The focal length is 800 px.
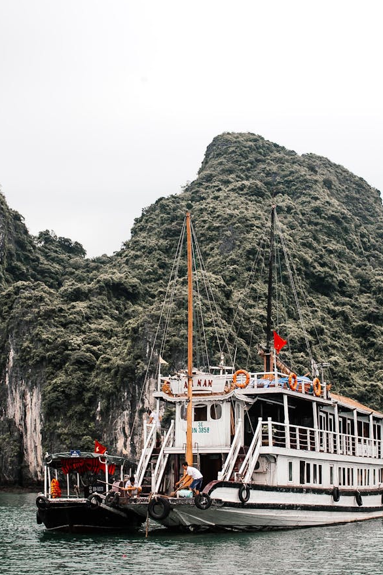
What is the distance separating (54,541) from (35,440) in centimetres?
4375

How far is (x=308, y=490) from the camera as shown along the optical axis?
2965 cm

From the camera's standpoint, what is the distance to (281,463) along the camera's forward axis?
2904 cm

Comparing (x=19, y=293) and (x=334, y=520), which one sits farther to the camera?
(x=19, y=293)

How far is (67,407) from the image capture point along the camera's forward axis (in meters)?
68.1

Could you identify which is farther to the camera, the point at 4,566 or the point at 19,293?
the point at 19,293

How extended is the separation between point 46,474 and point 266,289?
48.7m

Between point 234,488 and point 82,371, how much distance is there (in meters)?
44.1

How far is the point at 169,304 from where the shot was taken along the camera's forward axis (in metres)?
66.0

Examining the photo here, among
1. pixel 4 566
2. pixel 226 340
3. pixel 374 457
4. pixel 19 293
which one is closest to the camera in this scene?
pixel 4 566

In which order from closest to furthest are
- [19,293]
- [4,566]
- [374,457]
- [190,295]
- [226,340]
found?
[4,566]
[190,295]
[374,457]
[226,340]
[19,293]

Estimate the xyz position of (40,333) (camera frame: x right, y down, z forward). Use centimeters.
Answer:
(-1360, 418, 7183)

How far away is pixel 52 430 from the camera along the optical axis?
67436 millimetres

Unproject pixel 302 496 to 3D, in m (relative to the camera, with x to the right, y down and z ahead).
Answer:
(4.10, 7.70, 29.32)

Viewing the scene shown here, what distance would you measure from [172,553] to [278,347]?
12178mm

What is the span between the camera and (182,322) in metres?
66.3

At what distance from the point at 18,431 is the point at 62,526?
44.2 m

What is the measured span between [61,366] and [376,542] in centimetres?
4756

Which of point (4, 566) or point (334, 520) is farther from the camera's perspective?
point (334, 520)

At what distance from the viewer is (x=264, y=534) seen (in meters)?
26.7

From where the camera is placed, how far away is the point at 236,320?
69.7 m

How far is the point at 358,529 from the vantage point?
30.3 metres

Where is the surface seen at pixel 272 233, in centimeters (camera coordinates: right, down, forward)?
(379, -252, 3731)
